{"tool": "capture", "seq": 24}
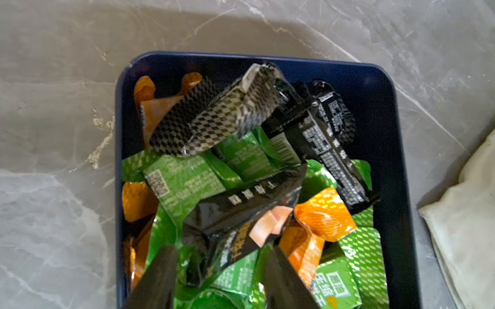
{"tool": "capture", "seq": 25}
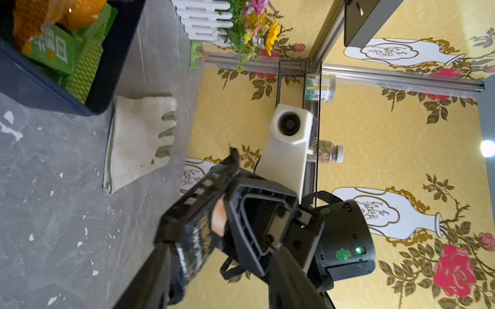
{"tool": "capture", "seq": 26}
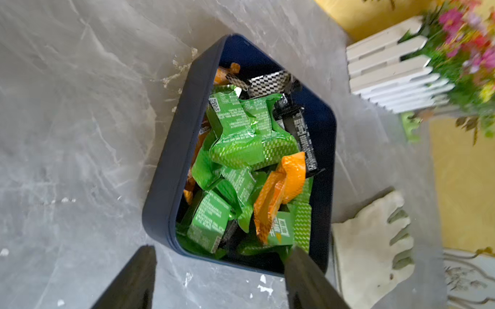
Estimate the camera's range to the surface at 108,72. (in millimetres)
193
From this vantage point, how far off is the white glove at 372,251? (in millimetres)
440
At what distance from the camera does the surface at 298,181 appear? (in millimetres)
275
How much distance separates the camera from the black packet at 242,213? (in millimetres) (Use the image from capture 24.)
125
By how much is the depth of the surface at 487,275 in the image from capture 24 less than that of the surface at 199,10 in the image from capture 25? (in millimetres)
163
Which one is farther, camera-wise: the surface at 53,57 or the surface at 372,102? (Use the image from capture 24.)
surface at 372,102
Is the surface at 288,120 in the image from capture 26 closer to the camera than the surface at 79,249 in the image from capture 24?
No
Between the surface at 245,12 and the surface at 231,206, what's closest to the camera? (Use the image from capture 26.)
surface at 231,206
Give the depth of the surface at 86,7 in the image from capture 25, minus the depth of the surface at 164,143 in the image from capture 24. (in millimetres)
36
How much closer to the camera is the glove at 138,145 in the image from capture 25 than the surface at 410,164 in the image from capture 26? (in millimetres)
245
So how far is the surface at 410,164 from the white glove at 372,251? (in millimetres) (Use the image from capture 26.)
287
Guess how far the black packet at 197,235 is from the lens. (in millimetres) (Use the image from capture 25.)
121
